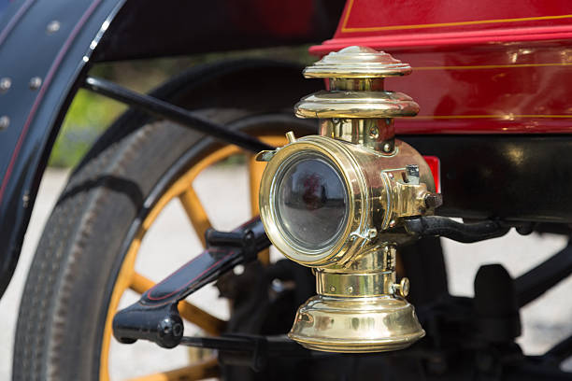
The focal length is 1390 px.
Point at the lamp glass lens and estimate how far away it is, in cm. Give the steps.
Location: (311, 203)
Edges: (306, 154), (317, 250)
Span in the image = √((317 − 306)² + (250 − 154)²) = 97 px
True span ≈ 9.0 cm
Depth = focal length × true span / span in the image = 1390 × 9.0 / 97 = 129.0 cm
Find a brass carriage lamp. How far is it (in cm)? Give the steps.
Location: (350, 204)
Edges: (350, 47), (350, 349)
Span in the image = 349 − 47 = 302 px
True span ≈ 28.3 cm
Depth = focal length × true span / span in the image = 1390 × 28.3 / 302 = 130.3 cm
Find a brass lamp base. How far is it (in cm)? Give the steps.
Location: (356, 324)
Edges: (293, 324), (419, 324)
Span in the image = 419 − 293 = 126 px
True span ≈ 11.7 cm
Depth = focal length × true span / span in the image = 1390 × 11.7 / 126 = 129.1 cm
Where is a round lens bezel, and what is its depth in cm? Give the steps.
Location: (351, 187)
Edges: (311, 266), (322, 136)
Span in the image = √((322 − 311)² + (266 − 136)²) = 130 px
True span ≈ 11.9 cm
Depth = focal length × true span / span in the image = 1390 × 11.9 / 130 = 127.2 cm
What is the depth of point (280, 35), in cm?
194.2
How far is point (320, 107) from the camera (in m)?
1.30
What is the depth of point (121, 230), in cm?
168.1
